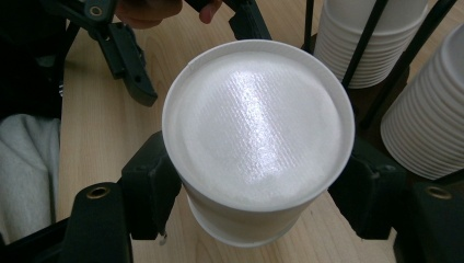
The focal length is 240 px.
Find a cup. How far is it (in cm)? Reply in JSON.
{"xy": [258, 119], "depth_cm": 7.8}
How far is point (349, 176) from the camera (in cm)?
7.8
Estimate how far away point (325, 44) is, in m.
0.212
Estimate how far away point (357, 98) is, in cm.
22.4
